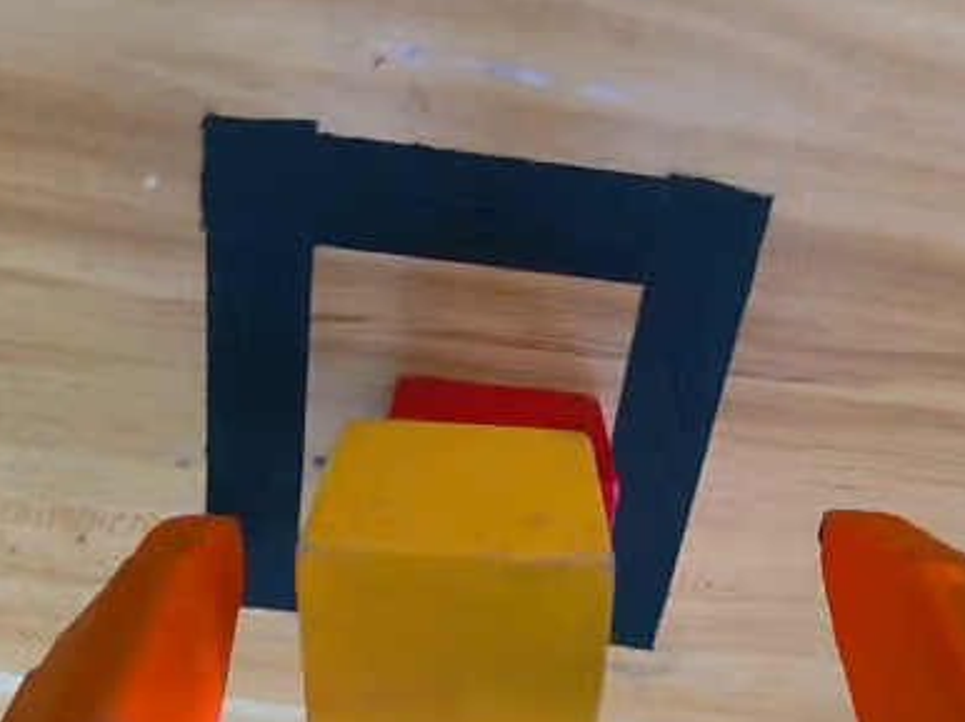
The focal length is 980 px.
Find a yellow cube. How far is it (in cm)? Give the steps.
Pixel: (453, 573)
Edge pixels: (298, 598), (610, 602)
Apparent span = √((610 − 298)² + (602 − 598)²) = 312 px
Actual span ≈ 3.9 cm
Depth = focal length × actual span / apparent span = 980 × 3.9 / 312 = 12.2 cm
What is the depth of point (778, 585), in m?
0.217
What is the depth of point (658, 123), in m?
0.172
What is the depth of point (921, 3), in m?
0.163
